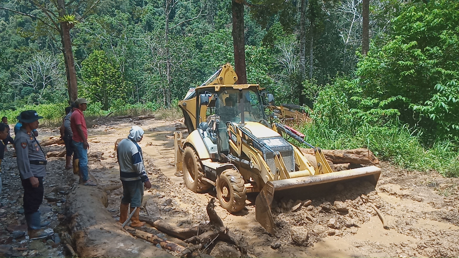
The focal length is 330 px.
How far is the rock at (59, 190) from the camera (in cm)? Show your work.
Edge pixels: (51, 190), (67, 193)
Actual span ~ 34.0 cm
Apparent span = sqrt((67 - 51)**2 + (193 - 190)**2) = 16 px
Depth = focal length * actual span / apparent span = 330 * 34.0 / 16 = 701.2 cm
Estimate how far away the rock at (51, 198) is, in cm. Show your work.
Edge pixels: (44, 199), (59, 199)
Actual span ~ 27.5 cm
Apparent span = 59 - 44 = 15 px
Depth = focal length * actual span / apparent span = 330 * 27.5 / 15 = 605.0 cm
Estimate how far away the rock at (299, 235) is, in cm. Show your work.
Edge pixels: (299, 226), (299, 245)
Actual span ~ 28.3 cm
Apparent span = 245 - 226 = 19 px
Depth = focal length * actual span / apparent span = 330 * 28.3 / 19 = 491.5 cm
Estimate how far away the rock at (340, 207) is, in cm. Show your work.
Edge pixels: (334, 206), (347, 206)
Actual span ~ 22.0 cm
Apparent span = 347 - 334 = 13 px
Depth = focal length * actual span / apparent span = 330 * 22.0 / 13 = 558.5 cm
